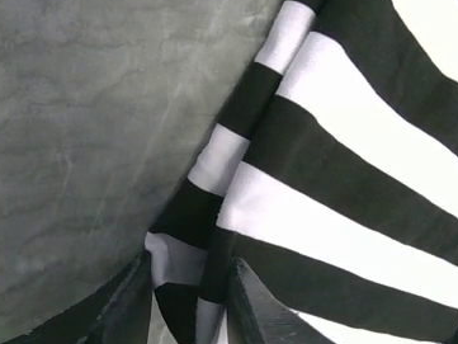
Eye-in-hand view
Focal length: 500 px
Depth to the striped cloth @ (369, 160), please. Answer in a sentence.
The distance between the lens and the striped cloth is 0.166 meters.
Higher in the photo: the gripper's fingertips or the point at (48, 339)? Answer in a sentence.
The gripper's fingertips are higher in the photo.
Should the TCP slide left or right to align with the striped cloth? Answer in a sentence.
To line up with the striped cloth, the gripper must shift right.
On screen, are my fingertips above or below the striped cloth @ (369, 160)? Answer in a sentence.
The fingertips appear below the striped cloth @ (369, 160) in the photo.
